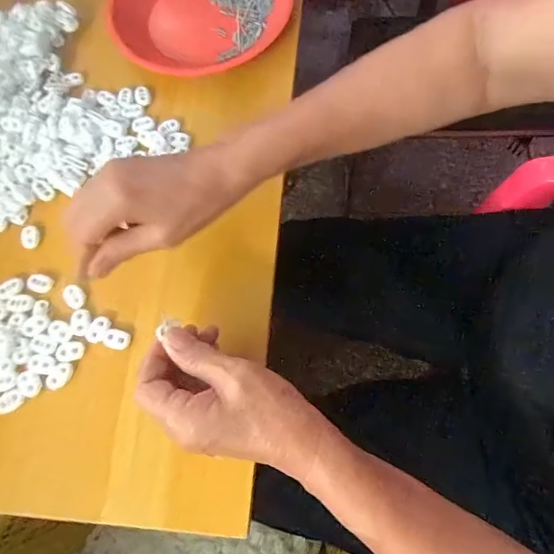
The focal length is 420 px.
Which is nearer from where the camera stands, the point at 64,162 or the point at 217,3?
the point at 64,162

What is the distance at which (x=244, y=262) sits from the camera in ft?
1.23

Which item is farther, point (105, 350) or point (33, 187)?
point (33, 187)

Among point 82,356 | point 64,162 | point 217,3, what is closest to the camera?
point 82,356

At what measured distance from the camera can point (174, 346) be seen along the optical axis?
0.974 feet

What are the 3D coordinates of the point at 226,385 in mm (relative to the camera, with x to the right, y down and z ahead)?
(-31, 67, 273)

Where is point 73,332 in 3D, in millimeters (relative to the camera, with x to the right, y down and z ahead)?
(-170, 46, 371)

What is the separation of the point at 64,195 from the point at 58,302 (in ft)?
0.34

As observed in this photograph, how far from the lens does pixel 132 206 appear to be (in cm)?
28.2

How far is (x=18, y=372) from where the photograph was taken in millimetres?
366

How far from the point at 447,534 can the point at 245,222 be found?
26.8 centimetres

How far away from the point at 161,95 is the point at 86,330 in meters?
0.24

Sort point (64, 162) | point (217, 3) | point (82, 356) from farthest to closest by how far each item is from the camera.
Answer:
point (217, 3) → point (64, 162) → point (82, 356)

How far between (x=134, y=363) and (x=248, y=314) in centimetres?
10.1

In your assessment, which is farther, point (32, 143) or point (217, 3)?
point (217, 3)

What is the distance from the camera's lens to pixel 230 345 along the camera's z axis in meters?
0.37

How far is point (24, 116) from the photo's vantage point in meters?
0.42

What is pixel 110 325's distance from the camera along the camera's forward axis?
372mm

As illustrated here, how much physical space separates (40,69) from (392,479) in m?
0.49

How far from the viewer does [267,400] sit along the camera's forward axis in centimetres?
27.0

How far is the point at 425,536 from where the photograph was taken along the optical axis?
0.843 feet

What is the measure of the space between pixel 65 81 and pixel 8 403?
31.6 centimetres

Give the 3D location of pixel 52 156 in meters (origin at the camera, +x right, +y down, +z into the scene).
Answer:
(-0.214, -0.116, 0.410)
